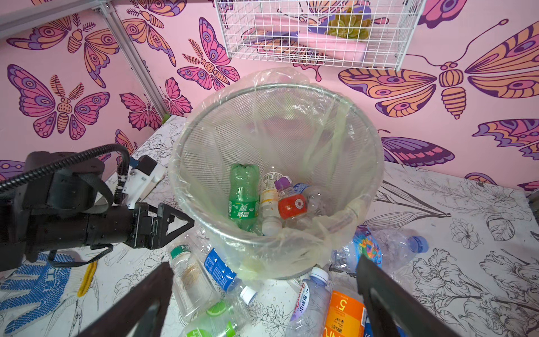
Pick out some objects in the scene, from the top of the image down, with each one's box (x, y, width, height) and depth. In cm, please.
1. pink roll: [298, 32, 69, 30], 26.6 cm
2. clear plastic bag: [169, 68, 214, 211], 35.1 cm
3. green plastic bottle: [229, 164, 30, 67], 35.9 cm
4. clear plastic bottle: [259, 166, 24, 70], 36.6 cm
5. clear plastic bottle: [275, 176, 32, 44], 33.9 cm
6. clear plastic bottle: [332, 226, 96, 48], 41.3 cm
7. clear plastic bottle: [170, 244, 50, 78], 40.4 cm
8. clear plastic bottle: [204, 249, 45, 48], 36.2 cm
9. clear plastic bottle: [285, 267, 46, 70], 32.0 cm
10. clear plastic bottle: [180, 287, 77, 50], 32.6 cm
11. orange label bottle: [322, 291, 45, 46], 30.5 cm

